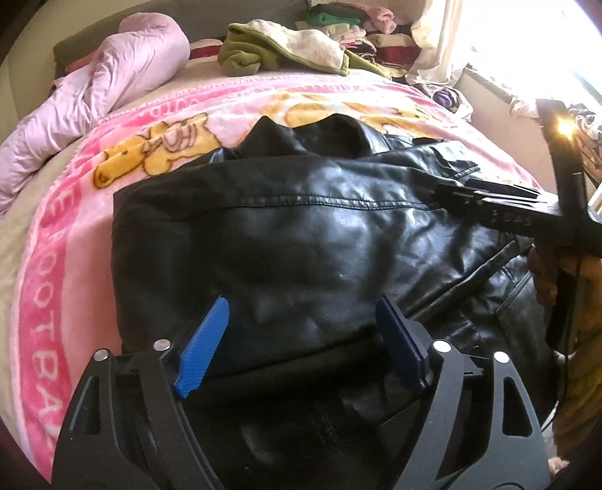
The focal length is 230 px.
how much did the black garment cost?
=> can't tell from the photo
What's the camera's distance to pixel (187, 226)? Give it in cm.
=> ~14.3 centimeters
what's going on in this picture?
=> a shiny black garment is laid out on a bed with a pink patterned blanket, with gripper jaws in the foreground, another dark device held at the right and a pile of folded clothes at the back.
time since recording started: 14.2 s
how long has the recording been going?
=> it's been going for 14.2 s.
which one is more distant the black leather jacket at (308, 241) or pixel (337, 360)
=> the black leather jacket at (308, 241)
What's the depth to pixel (136, 275)? Give it in cm.
=> ~12.1 centimeters
depth check: pixel (325, 112) vs pixel (382, 366), which is farther
=> pixel (325, 112)
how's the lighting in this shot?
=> it's bright, with strong light from the upper right that looks washed out.
